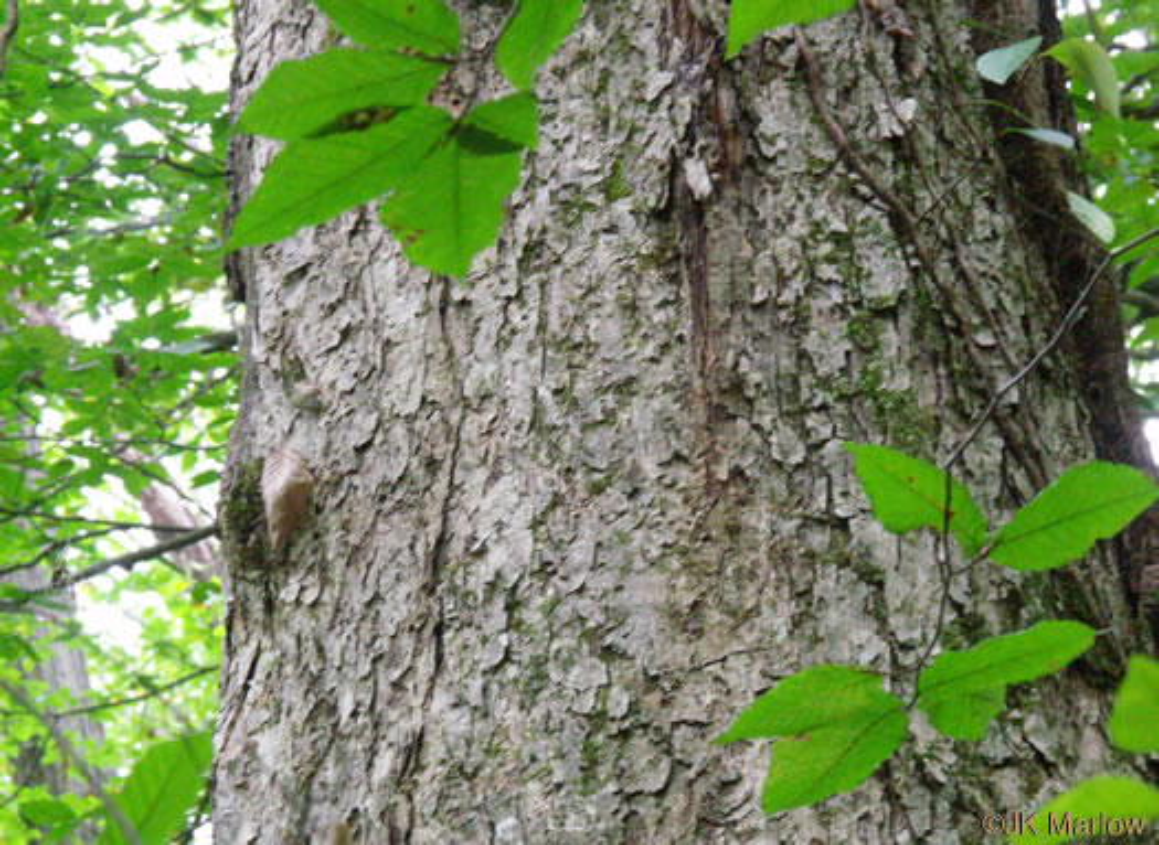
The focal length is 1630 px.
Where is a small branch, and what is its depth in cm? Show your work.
Location: (126, 561)
Edge pixels: (27, 594), (215, 528)
Size in the image = √((215 - 27)² + (594 - 528)²) = 199 px
True size ≈ 24.2 cm
Distance from the camera = focal length · true size / size in the image = 1630 · 24.2 / 199 = 198.2 cm
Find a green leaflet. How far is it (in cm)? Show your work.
Location: (336, 175)
Edge pixels: (230, 234), (449, 118)
Size in the image = √((449 - 230)² + (234 - 118)²) = 248 px
True size ≈ 11.3 cm
Distance from the camera = focal length · true size / size in the image = 1630 · 11.3 / 248 = 74.3 cm
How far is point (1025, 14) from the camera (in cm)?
122.2
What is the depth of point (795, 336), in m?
1.046
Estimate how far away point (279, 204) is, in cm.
74.4
